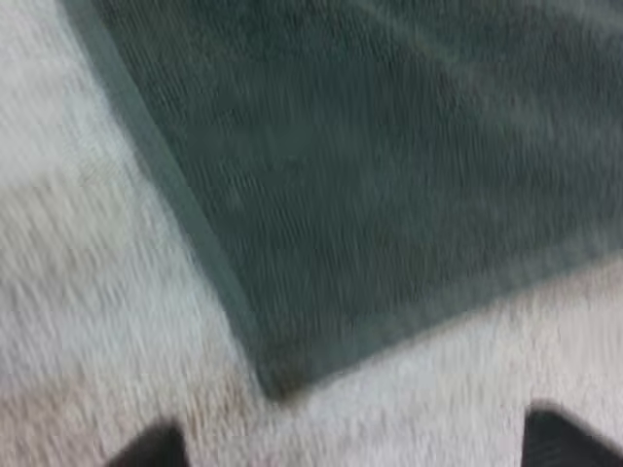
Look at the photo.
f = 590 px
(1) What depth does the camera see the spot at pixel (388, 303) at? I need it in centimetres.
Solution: 20.0 cm.
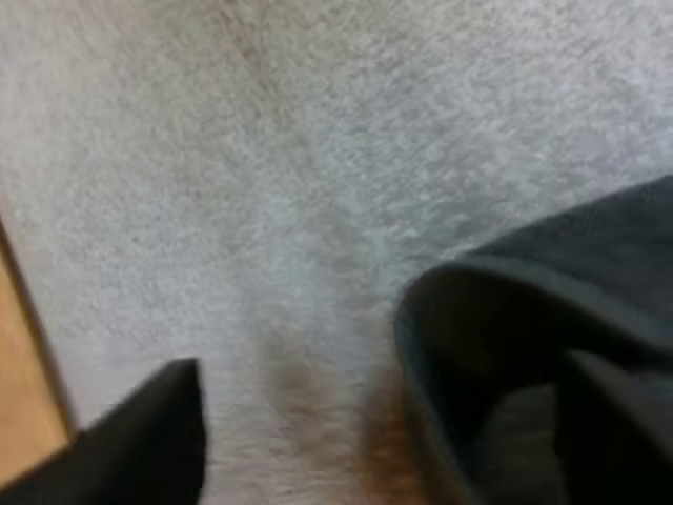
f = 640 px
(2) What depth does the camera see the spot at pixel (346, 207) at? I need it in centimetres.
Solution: 21.6 cm.
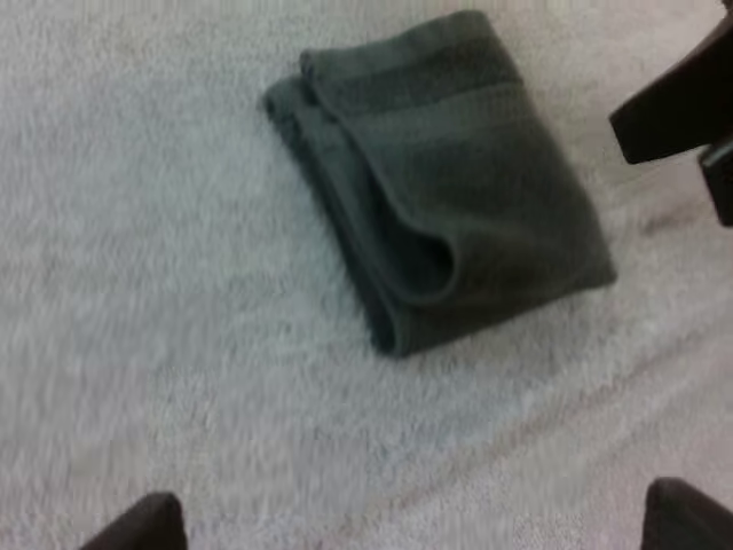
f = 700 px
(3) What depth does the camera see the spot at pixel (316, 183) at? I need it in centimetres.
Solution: 30.8 cm.
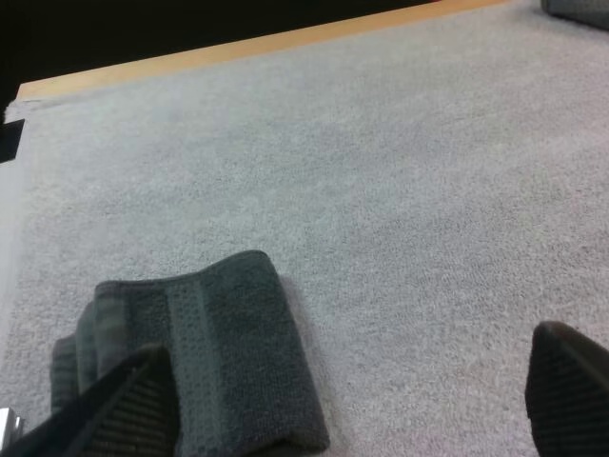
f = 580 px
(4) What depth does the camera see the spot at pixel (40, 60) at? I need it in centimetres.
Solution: 76.0 cm.
